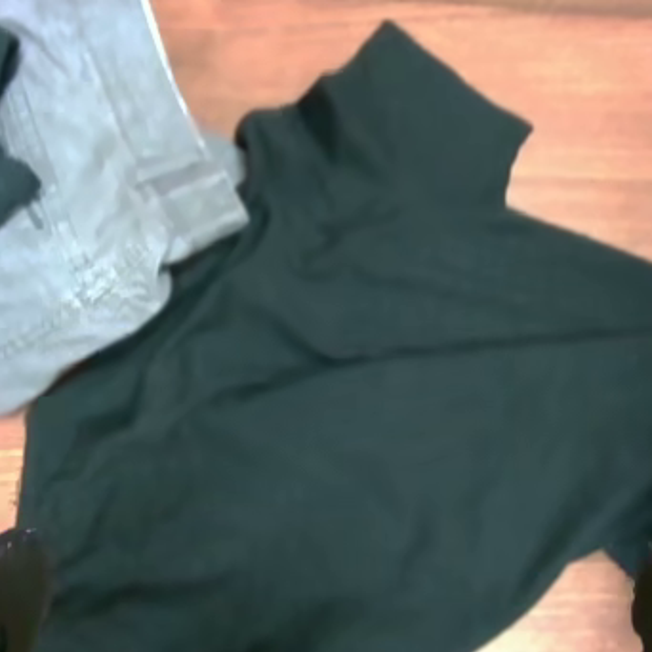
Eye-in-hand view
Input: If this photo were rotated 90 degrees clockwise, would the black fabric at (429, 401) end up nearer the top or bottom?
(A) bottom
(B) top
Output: A
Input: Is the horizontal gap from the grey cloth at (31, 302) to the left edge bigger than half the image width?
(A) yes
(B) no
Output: B
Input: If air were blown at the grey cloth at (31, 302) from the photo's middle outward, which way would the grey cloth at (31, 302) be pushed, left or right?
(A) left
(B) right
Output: A
